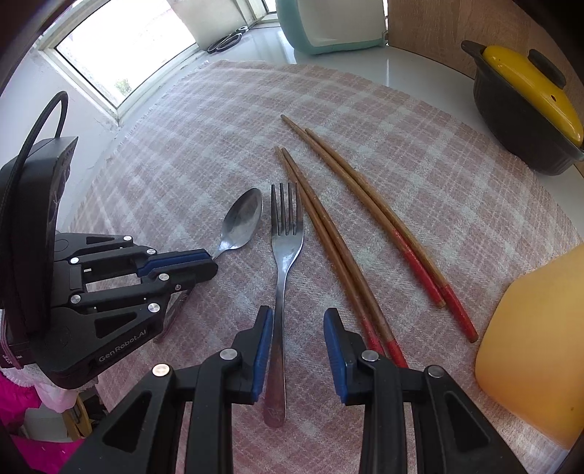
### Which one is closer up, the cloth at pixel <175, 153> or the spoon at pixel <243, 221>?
the spoon

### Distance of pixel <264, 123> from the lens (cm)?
about 20.7 centimetres

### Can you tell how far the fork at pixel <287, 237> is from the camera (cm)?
about 16.2 centimetres

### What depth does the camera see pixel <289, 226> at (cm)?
about 16.4 centimetres

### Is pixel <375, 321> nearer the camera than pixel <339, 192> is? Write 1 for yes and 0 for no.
1

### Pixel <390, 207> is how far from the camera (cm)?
about 15.1 centimetres

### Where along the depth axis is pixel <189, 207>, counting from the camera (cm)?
about 19.8 centimetres

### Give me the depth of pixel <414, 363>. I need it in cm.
about 11.9 centimetres

